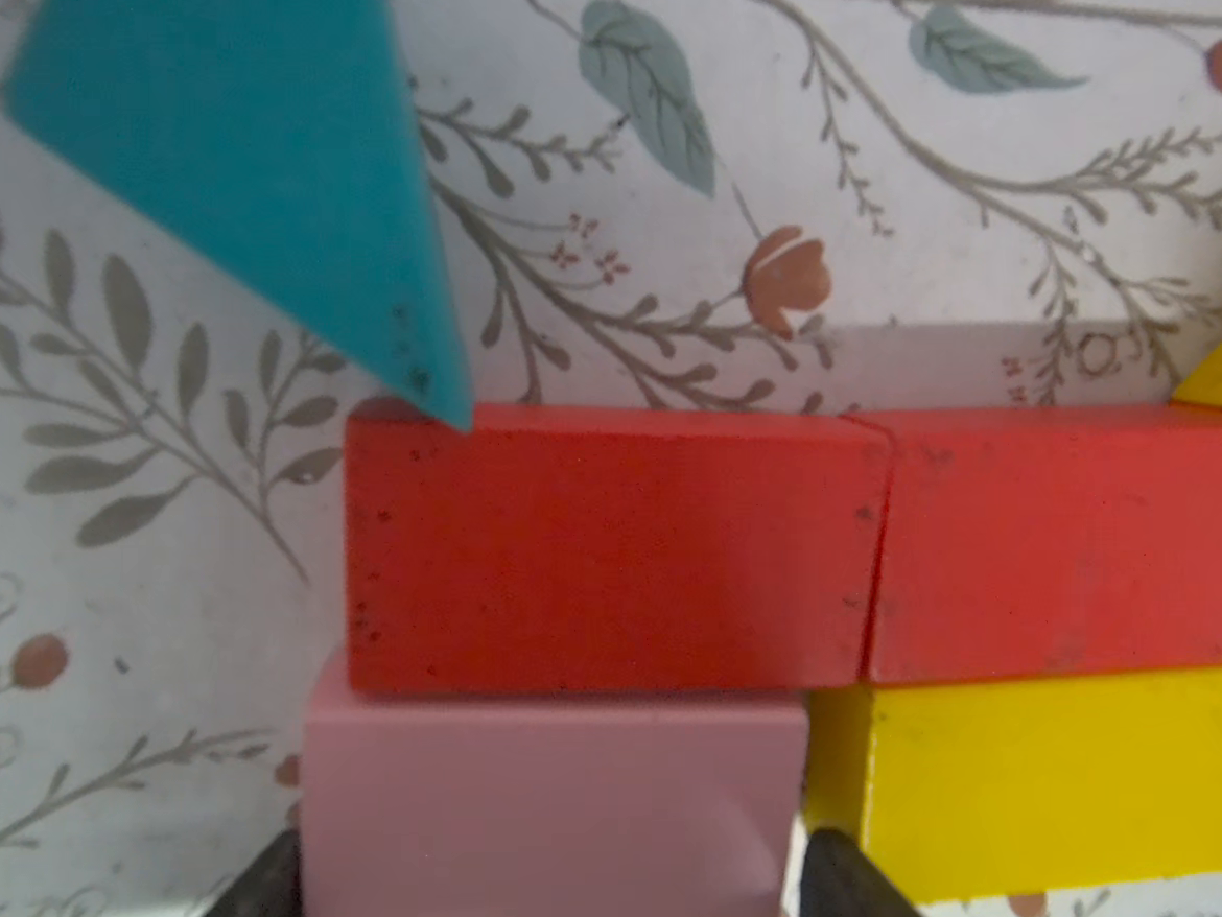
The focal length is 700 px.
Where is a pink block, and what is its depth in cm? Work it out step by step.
Pixel: (547, 814)
Opposite edges: (302, 798), (790, 837)
Size in the image = sqrt((790 - 302)^2 + (837 - 798)^2) = 490 px
Physical size ≈ 5.7 cm
Depth = focal length * physical size / size in the image = 700 * 5.7 / 490 = 8.1 cm
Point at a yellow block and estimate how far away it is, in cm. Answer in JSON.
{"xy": [1058, 782], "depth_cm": 9.4}
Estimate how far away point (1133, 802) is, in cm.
9.6
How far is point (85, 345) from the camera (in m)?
0.083
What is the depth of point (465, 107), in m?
0.081
